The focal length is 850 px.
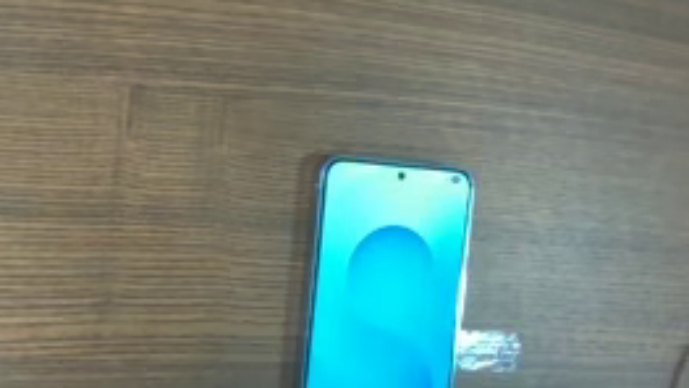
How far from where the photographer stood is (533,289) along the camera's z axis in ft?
1.300

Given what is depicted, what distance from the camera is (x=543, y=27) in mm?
390

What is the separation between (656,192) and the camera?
1.401 ft

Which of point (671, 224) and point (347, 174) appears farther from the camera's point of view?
point (671, 224)

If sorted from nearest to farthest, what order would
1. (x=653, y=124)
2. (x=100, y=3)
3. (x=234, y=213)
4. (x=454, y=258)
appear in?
1. (x=100, y=3)
2. (x=234, y=213)
3. (x=454, y=258)
4. (x=653, y=124)

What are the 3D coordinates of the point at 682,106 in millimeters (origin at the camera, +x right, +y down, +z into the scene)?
(160, -42, 432)

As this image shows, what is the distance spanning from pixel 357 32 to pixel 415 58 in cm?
2.9

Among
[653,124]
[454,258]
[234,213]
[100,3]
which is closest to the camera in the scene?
[100,3]

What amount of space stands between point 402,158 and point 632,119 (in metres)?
0.125

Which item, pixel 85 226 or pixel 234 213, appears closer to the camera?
pixel 85 226

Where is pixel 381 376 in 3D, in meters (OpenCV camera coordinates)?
(0.014, 0.075, 0.354)

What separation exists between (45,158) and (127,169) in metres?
0.030

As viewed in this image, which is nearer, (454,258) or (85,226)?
(85,226)

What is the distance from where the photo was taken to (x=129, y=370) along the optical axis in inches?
12.24

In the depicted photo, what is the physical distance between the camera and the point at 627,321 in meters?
0.423

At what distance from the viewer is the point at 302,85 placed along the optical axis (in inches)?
13.30

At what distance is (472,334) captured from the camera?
382mm

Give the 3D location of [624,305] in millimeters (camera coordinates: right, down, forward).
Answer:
(131, 53, 422)

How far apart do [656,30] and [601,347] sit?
0.496 ft

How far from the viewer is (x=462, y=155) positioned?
0.374 m

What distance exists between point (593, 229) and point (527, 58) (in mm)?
86

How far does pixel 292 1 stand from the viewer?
333 mm
